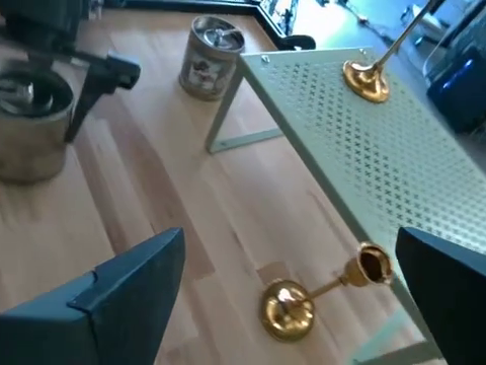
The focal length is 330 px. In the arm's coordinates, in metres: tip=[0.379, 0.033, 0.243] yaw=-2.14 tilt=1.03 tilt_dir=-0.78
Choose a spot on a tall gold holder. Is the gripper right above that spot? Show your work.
Tall gold holder: at (288, 315)
Where the gripper would land: (184, 355)
Error right in the image ≈ 0.102 m
Error up in the image ≈ 0.044 m
Image right, in the arm's axes = (cos(yaw), sin(yaw)) = (cos(-2.14), sin(-2.14)) = (-0.539, -0.842)
Image up, in the arm's axes = (-sin(yaw), cos(yaw)) = (0.842, -0.539)
Move = error right × image right + error up × image up = 0.102 × (-0.539, -0.842) + 0.044 × (0.842, -0.539) = (-0.018, -0.110) m
Goal = tip + move = (0.379, 0.033) + (-0.018, -0.110) = (0.361, -0.077) m
Length of the move = √((-0.018)² + (-0.110)²) = 0.111 m
Lined up (within 0.02 m)? 0.111 ≥ 0.02, so no
